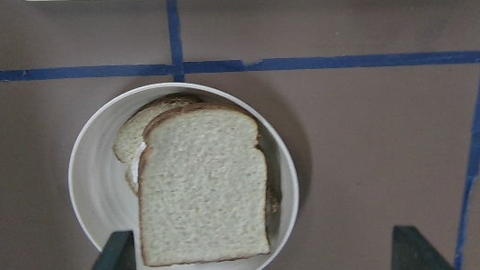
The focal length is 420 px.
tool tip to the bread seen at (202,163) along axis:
0.172m
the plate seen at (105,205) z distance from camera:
0.390m
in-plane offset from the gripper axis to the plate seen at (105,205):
left: 0.128m; down: 0.074m
